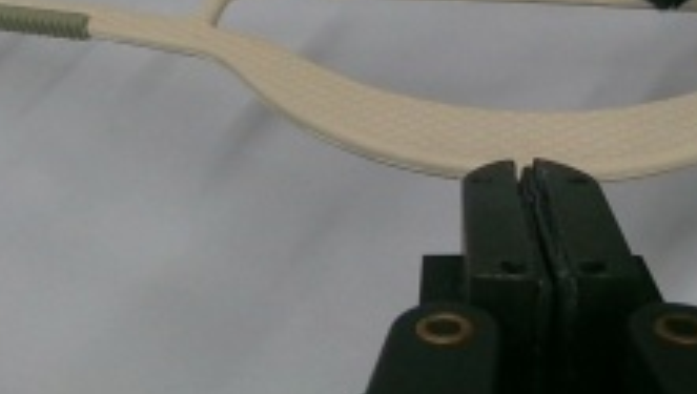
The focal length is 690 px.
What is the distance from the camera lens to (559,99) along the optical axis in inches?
7.63

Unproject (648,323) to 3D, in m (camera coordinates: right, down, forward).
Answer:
(0.030, 0.013, 0.066)

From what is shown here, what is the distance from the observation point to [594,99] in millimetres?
192

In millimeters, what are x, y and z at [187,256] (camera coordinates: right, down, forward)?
(-44, 17, 201)

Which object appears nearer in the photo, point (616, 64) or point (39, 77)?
point (616, 64)

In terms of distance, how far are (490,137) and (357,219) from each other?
93 mm

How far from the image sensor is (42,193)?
0.702ft

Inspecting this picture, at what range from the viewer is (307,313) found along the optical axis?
0.190 meters

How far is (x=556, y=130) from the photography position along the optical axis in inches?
3.99

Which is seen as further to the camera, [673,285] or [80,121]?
[80,121]

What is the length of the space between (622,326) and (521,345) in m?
0.012

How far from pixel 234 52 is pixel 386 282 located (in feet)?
0.259

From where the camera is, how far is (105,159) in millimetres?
213

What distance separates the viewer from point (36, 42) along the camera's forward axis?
0.751 ft

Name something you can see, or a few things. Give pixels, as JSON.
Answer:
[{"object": "cream plastic clothes hanger", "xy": [528, 127]}]

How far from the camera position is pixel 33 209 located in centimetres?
21.3

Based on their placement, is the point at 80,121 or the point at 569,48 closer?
the point at 569,48

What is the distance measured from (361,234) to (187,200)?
5.1 cm
